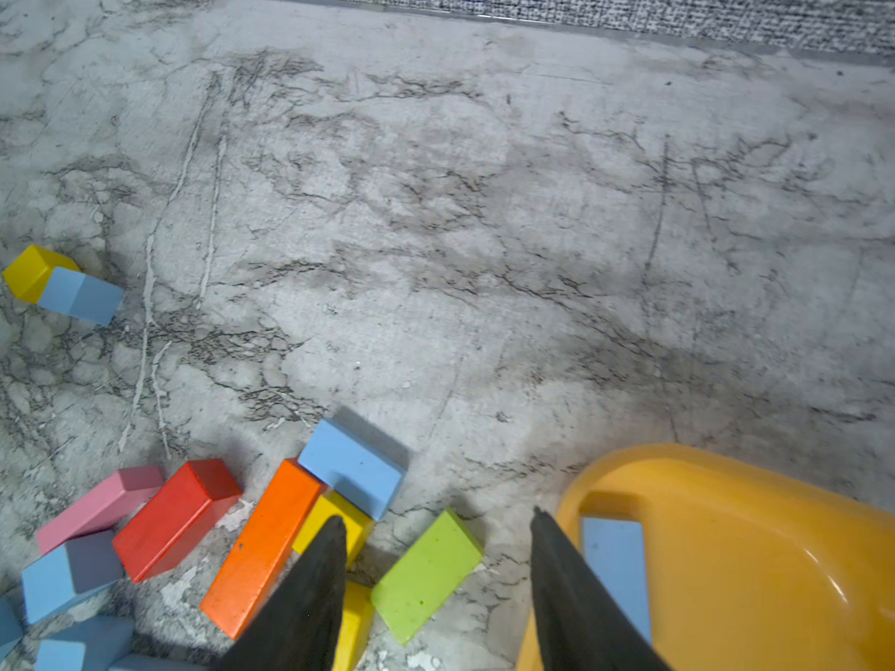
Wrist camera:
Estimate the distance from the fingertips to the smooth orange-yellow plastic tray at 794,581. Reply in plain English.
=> 21.3 centimetres from the fingertips.
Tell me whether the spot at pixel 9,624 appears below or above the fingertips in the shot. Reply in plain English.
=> The spot at pixel 9,624 appears below the fingertips in the shot.
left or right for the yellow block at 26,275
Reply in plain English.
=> left
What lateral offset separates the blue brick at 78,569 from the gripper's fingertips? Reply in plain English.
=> 21.5 centimetres to the left to line up with the blue brick at 78,569.
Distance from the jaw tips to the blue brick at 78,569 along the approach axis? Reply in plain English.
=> 7.4 centimetres in the pointing direction.
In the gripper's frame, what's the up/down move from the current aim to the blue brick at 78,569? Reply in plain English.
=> Offset is 13.3 centimetres down.
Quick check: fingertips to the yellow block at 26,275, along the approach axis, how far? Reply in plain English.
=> The yellow block at 26,275 is 20.2 centimetres ahead.
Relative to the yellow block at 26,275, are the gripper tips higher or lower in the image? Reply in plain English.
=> The gripper tips are lower in the image.
